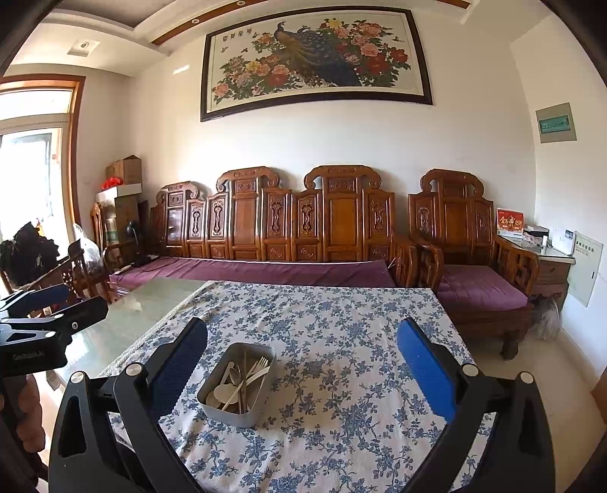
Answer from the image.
Need depth of the spot at x=344, y=381 from the camera. No need to be exact.

0.5 metres.

Is the peacock painting at x=315, y=61 farther from the camera than the desk at x=152, y=303, or is it the other way around?

The peacock painting.

Measure the spot at x=344, y=381 to the peacock painting at x=315, y=61, straight line. No need to be exact.

1.9 metres.

Can you tell how far the spot at x=326, y=414 is from the camera? No need to be exact.

0.4 metres.

how far away is the spot at x=365, y=151 from the camera in this shot
No need to be exact.

1.5 metres.

